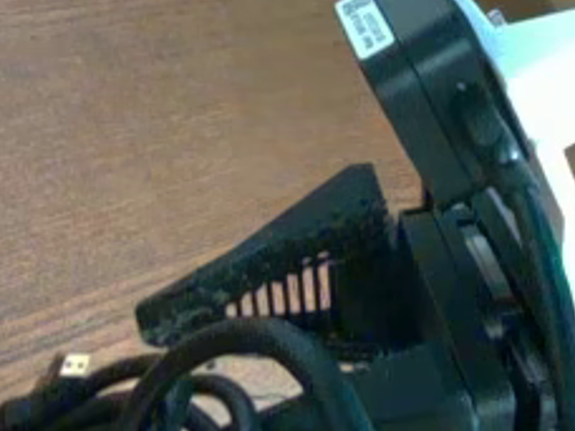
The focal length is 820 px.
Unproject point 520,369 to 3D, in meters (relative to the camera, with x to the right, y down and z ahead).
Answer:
(0.051, 0.034, 0.173)

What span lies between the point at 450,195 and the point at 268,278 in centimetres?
7.5

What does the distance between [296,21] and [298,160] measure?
0.116m

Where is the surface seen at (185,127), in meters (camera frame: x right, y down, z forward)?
(-0.057, -0.050, 0.493)

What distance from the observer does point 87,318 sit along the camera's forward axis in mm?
405

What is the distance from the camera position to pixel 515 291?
0.183 meters

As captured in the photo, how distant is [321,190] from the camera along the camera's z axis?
0.237 metres

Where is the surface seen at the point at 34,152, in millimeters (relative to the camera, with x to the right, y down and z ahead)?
(-123, -30, 428)

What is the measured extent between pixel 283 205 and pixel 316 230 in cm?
28.8

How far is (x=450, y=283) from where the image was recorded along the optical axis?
0.619 ft

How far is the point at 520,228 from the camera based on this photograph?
0.167 metres

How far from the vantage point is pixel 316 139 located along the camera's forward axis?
0.554 m

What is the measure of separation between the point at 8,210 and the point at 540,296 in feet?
1.012

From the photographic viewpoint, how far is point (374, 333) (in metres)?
0.227

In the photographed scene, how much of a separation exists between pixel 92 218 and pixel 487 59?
0.306 m

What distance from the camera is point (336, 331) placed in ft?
0.768

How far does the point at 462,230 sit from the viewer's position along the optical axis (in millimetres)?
201

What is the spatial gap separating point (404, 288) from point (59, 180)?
258 millimetres
